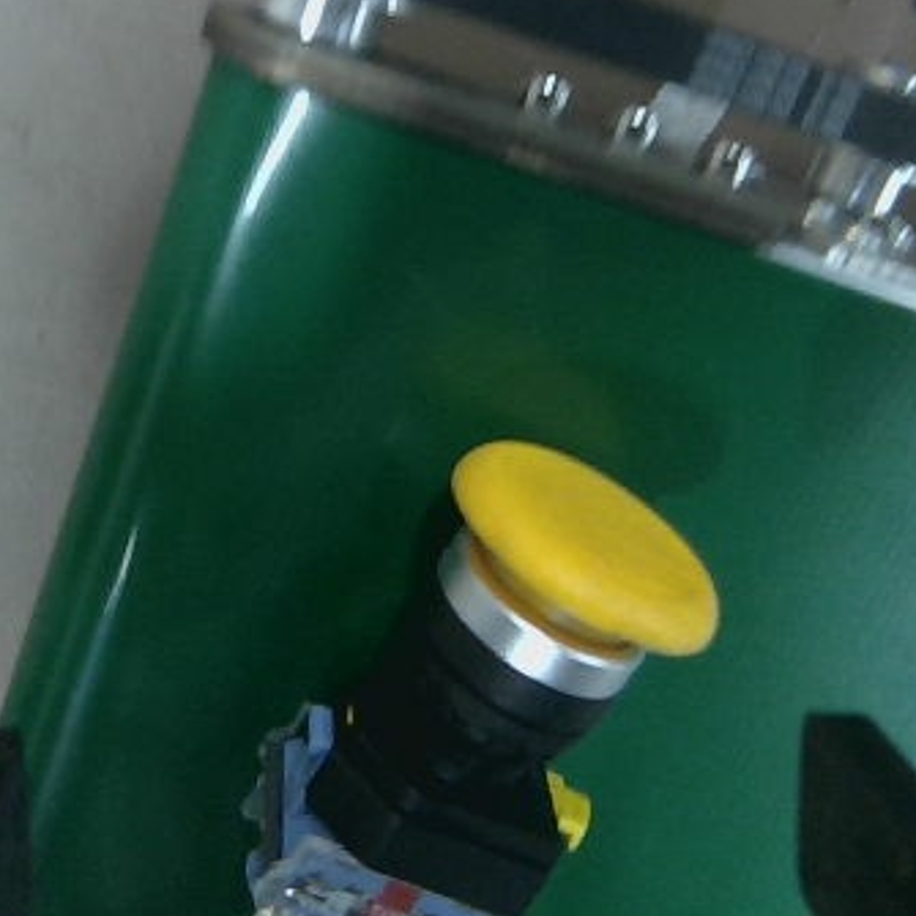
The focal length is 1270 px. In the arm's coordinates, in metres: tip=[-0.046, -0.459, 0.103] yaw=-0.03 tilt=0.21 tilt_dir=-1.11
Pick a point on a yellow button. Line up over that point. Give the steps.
Yellow button: pixel (578, 548)
Spot straight below the gripper: (367, 623)
Error right in the picture ≈ 0.026 m
Error up in the picture ≈ 0.020 m
Picture right, in the arm's axes = (cos(yaw), sin(yaw)) = (cos(-0.03), sin(-0.03)) = (1.000, -0.030)
Picture up, in the arm's axes = (-sin(yaw), cos(yaw)) = (0.030, 1.000)
Move = error right × picture right + error up × picture up = 0.026 × (1.000, -0.030) + 0.020 × (0.030, 1.000) = (0.027, 0.019) m
Goal = tip + move = (-0.046, -0.459) + (0.027, 0.019) = (-0.019, -0.440) m
Distance to move = √(0.027² + 0.019²) = 0.033 m
Already lined up (within 0.02 m)? 0.033 ≥ 0.02, so no
